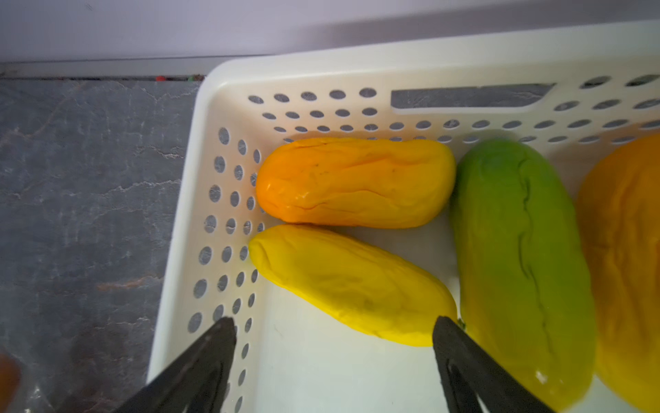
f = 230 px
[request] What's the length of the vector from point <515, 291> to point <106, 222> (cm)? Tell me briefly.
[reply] Taking depth into account, point <515, 291> and point <106, 222> are 31.5 cm apart.
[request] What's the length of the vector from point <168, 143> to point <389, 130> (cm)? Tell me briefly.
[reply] Taking depth into account, point <168, 143> and point <389, 130> are 20.6 cm apart.
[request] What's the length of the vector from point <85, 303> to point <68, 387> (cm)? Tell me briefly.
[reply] Taking depth into account, point <85, 303> and point <68, 387> are 6.4 cm apart.
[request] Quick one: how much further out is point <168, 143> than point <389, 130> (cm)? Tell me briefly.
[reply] The extra depth of point <168, 143> over point <389, 130> is 8.9 cm.
